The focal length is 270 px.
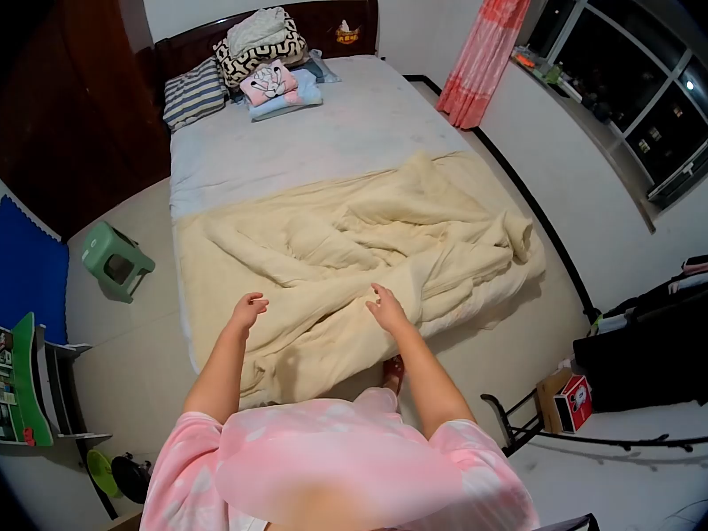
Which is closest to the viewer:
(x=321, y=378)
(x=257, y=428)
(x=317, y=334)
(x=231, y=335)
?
(x=257, y=428)

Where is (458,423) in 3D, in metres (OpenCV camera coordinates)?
(0.160, 0.245, 0.346)

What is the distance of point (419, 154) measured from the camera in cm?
143.9

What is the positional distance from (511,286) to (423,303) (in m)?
0.539

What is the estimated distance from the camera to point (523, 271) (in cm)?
119.6

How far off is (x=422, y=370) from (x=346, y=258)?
0.688 meters

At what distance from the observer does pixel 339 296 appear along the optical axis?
1.020 metres

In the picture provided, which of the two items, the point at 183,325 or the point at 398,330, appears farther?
the point at 183,325

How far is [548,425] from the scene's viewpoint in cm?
104.6

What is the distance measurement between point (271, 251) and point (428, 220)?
70.2cm

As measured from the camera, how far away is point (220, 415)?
37.0 centimetres

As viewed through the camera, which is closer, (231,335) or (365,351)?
(231,335)

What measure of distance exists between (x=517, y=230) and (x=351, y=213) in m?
0.751

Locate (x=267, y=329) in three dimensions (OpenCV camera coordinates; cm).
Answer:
(-31.8, 23.0, 93.5)

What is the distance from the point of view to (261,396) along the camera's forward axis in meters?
0.930

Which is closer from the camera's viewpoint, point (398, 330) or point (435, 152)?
point (398, 330)

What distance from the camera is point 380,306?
24.49 inches

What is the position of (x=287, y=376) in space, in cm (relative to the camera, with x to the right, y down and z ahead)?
(-24.0, 39.2, 89.2)

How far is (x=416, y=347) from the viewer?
1.692 ft

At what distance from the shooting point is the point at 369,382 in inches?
58.83

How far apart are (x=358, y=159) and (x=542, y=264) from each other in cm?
117.6

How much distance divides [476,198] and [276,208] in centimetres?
99.7

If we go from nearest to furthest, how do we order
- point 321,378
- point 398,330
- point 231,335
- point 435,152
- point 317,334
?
point 231,335, point 398,330, point 321,378, point 317,334, point 435,152
